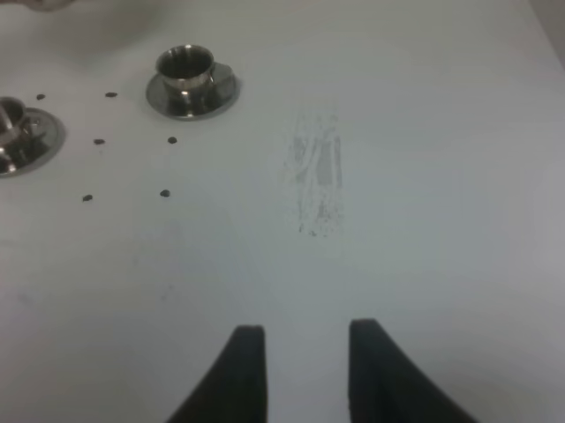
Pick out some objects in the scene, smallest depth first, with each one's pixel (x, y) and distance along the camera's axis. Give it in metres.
- metal saucer: [47, 133], 0.521 m
- metal saucer: [213, 100], 0.542 m
- metal cup: [185, 71], 0.554 m

